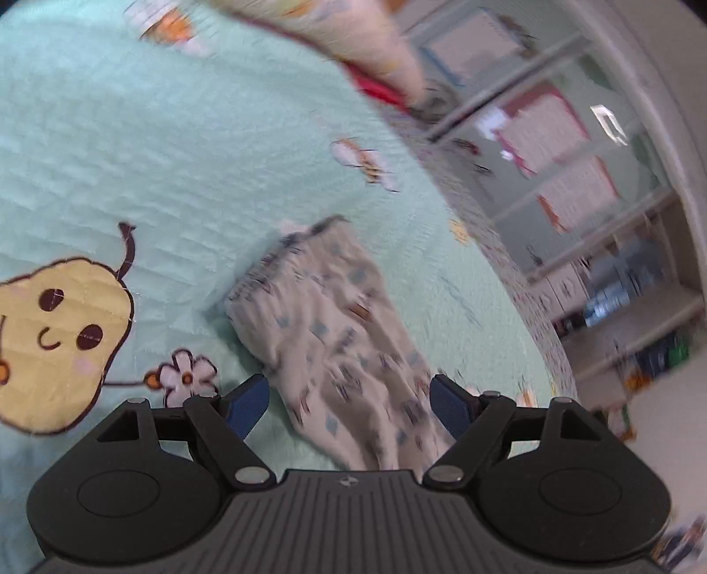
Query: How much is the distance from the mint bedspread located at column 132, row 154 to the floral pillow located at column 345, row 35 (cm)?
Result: Around 59 cm
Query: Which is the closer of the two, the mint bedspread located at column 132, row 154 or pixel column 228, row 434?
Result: Pixel column 228, row 434
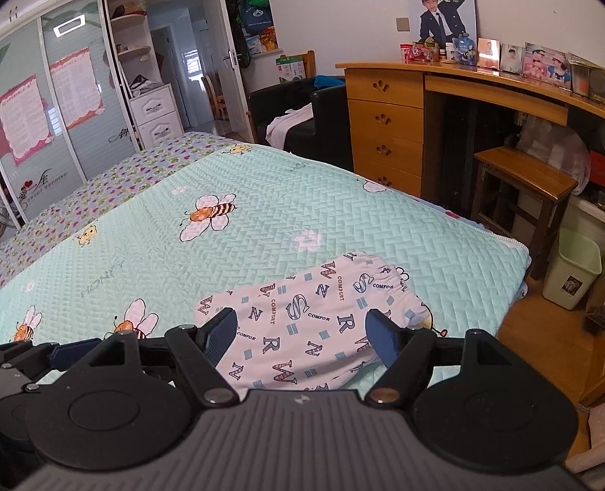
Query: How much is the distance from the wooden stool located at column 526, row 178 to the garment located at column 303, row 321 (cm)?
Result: Around 81 cm
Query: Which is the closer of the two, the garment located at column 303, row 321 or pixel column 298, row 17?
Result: The garment located at column 303, row 321
